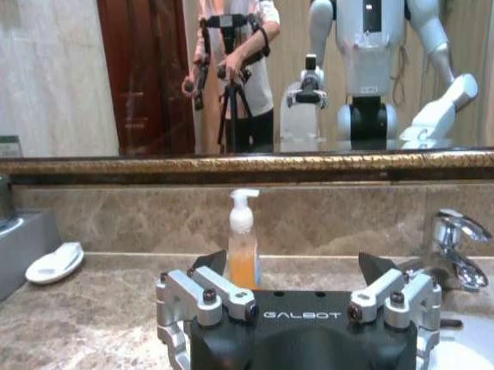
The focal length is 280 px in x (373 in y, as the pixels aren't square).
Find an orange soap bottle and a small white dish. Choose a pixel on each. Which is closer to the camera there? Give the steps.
Orange soap bottle: at (243, 245), depth ≈ 50.3 cm
Small white dish: at (53, 263), depth ≈ 58.5 cm
Depths: 50.3 < 58.5
Closer: orange soap bottle
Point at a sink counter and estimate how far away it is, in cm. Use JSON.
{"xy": [87, 310], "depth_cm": 51.0}
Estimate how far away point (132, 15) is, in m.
1.838
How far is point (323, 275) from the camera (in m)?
0.567
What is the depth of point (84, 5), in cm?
115.6
